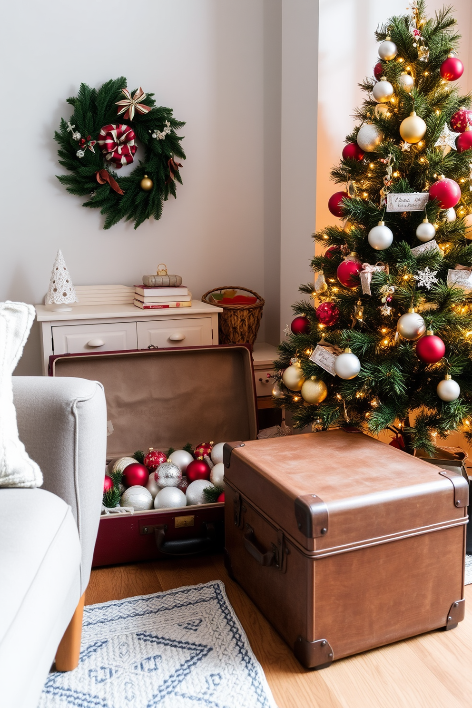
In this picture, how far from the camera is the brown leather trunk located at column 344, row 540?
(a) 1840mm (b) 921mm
a

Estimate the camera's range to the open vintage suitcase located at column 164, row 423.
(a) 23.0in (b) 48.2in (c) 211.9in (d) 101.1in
d

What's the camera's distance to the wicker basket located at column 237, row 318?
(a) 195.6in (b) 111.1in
b

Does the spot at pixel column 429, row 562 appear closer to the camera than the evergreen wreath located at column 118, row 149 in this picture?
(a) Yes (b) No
a

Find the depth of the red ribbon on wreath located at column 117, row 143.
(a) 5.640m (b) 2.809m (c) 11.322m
b

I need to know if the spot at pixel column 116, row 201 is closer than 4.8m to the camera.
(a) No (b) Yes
b

